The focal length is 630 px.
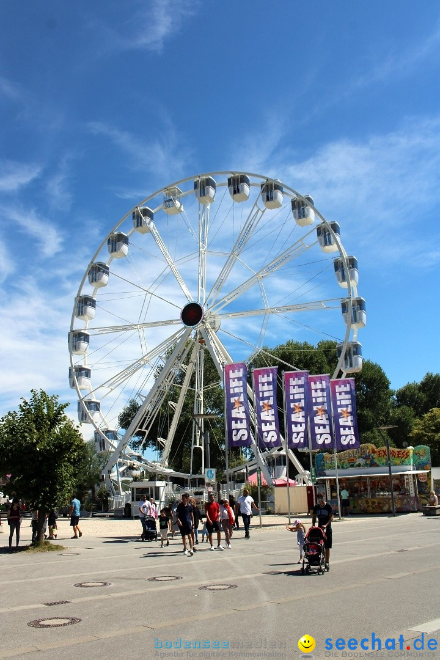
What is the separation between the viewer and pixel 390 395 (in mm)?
67562

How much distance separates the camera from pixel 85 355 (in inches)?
1540

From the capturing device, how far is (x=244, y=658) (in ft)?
21.1

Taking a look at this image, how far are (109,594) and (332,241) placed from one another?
2655cm

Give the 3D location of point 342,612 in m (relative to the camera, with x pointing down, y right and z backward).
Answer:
(3.80, 1.65, -8.42)

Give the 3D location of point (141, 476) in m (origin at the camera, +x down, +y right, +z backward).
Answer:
(12.25, -6.54, -52.09)

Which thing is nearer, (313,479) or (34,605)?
(34,605)

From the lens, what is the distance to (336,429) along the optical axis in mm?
29109

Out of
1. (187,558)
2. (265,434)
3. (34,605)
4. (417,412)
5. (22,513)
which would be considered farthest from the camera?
(417,412)

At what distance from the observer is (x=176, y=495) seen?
40.1m

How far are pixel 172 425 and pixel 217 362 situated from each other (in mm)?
6563

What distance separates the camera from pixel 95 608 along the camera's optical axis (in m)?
9.39

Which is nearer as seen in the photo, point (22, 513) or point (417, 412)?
point (22, 513)

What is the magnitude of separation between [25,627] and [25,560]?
9.35m

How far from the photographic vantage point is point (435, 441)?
56.8m

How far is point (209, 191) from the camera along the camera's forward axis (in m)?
36.5

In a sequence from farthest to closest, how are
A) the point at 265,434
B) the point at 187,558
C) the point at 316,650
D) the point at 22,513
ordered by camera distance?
the point at 22,513, the point at 265,434, the point at 187,558, the point at 316,650

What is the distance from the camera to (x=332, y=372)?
63594 mm

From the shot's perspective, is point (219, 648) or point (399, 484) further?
point (399, 484)

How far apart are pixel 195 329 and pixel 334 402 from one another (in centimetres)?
1096

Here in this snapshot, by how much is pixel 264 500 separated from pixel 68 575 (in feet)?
91.9

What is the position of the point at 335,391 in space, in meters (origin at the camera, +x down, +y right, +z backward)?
(2.89, 5.42, -29.39)

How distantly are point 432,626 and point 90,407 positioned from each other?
33.0 metres
